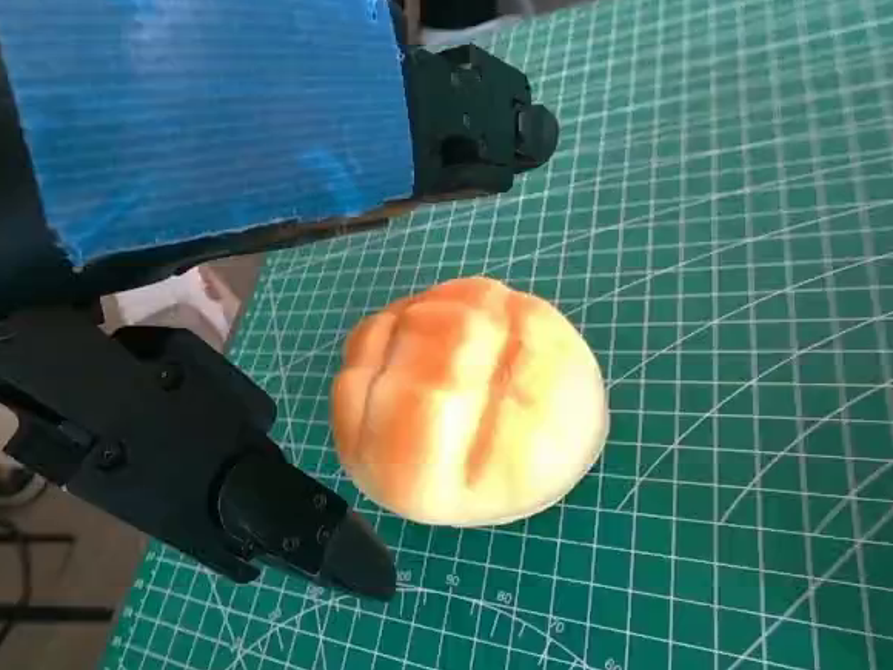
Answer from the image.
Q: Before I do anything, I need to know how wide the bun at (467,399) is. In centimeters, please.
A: 7.5 cm.
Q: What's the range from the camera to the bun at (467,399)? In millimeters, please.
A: 151 mm.
